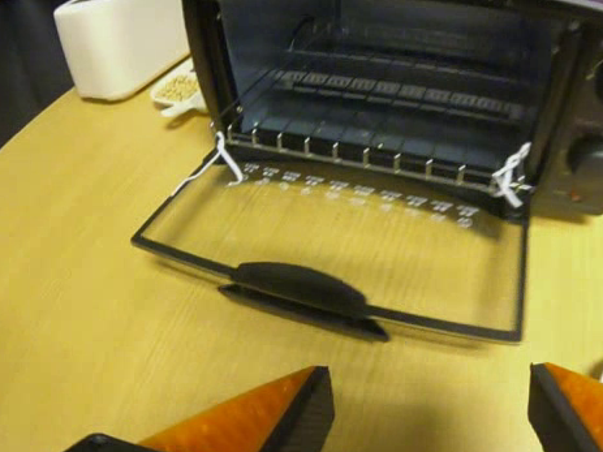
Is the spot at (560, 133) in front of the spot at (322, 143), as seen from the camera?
yes

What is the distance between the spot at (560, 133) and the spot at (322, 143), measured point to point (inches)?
6.8

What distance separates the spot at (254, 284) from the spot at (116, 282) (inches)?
5.8

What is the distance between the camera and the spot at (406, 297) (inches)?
10.8

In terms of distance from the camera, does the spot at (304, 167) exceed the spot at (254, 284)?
yes

